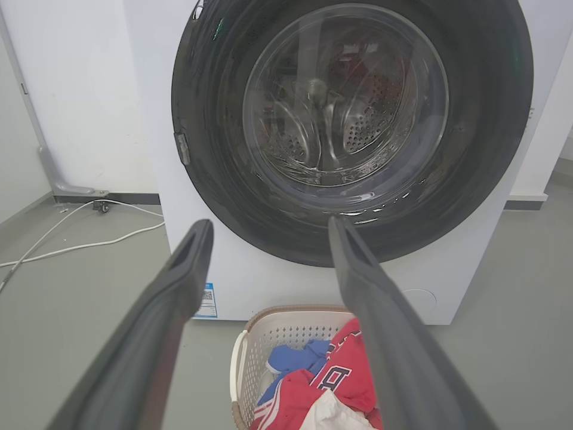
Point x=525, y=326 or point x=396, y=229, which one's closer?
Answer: point x=396, y=229
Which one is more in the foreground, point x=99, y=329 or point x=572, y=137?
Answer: point x=99, y=329
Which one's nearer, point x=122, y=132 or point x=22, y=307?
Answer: point x=22, y=307
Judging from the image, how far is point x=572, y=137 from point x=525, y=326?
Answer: approximately 123.9 cm
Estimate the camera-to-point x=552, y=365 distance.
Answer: approximately 61.5 cm
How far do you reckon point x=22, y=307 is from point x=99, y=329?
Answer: approximately 24.9 cm
